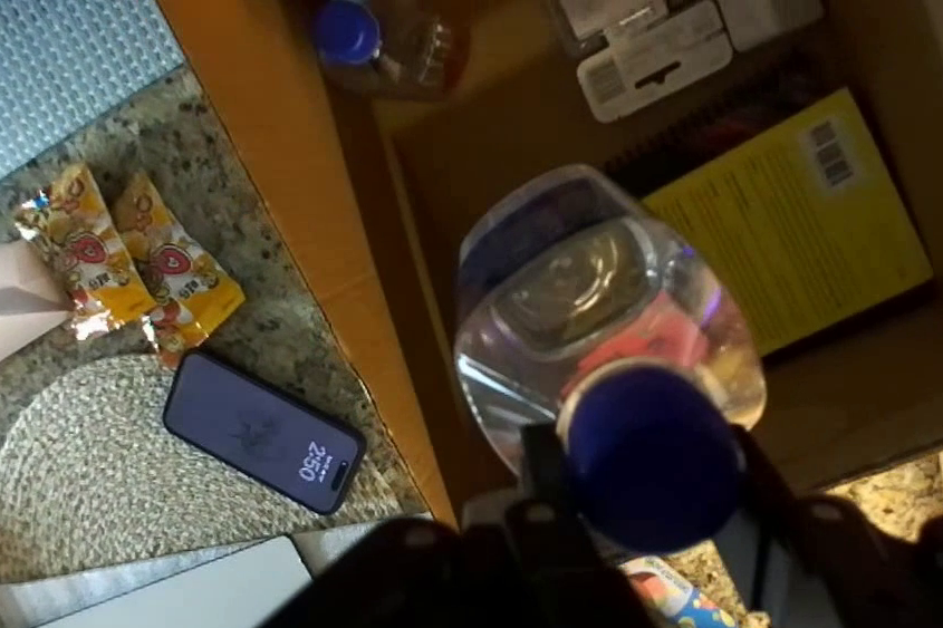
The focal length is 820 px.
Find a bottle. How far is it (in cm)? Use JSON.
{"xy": [593, 297], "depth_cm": 19.7}
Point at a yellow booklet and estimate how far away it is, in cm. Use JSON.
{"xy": [786, 210], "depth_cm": 55.1}
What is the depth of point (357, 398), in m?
0.581
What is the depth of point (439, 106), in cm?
61.1
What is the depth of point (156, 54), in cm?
149.7
